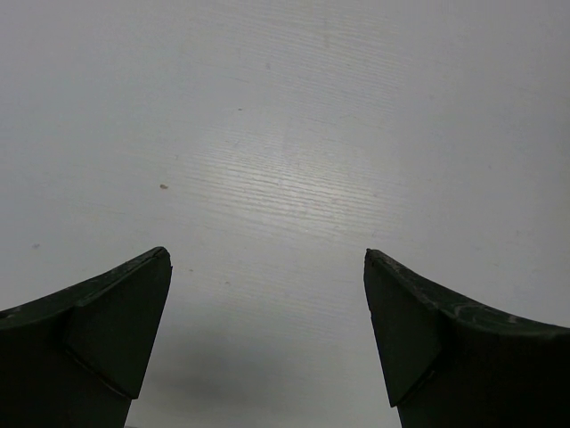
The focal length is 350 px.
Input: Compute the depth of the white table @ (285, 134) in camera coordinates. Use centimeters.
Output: 33.1 cm
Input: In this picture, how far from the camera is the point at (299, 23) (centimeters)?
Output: 34.4 cm
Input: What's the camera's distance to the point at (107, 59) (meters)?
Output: 0.325 m
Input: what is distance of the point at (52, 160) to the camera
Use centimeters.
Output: 31.1 cm
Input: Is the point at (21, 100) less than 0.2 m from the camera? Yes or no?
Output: No
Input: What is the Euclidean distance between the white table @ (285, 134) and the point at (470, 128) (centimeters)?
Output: 18.7 cm
